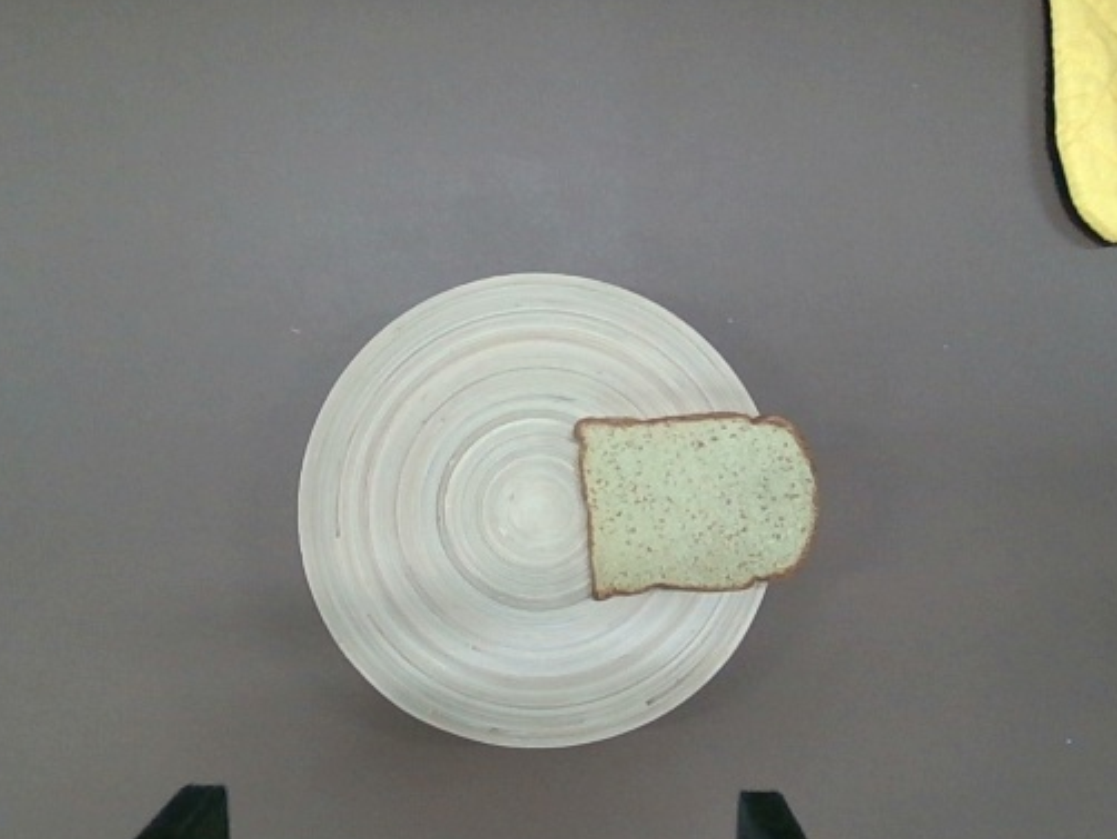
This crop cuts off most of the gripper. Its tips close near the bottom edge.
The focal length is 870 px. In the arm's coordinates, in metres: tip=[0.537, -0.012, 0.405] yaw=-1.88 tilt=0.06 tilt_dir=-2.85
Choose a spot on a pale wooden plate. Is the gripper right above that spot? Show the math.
Pale wooden plate: pixel (432, 526)
Going straight down, the gripper lands at: (505, 493)
Error right in the picture: about -0.047 m
Error up in the picture: about -0.019 m
Picture right, in the arm's axes = (cos(yaw), sin(yaw)) = (cos(-1.88), sin(-1.88)) = (-0.304, -0.953)
Picture up, in the arm's axes = (-sin(yaw), cos(yaw)) = (0.953, -0.304)
Move = error right * picture right + error up * picture up = -0.047 * (-0.304, -0.953) + (-0.019) * (0.953, -0.304) = (-0.004, 0.051) m
Goal = tip + move = (0.537, -0.012) + (-0.004, 0.051) = (0.533, 0.039) m
Length of the move = sqrt((-0.004)^2 + 0.051^2) = 0.051 m
Lined up (within 0.02 m)? 0.051 >= 0.02, so no
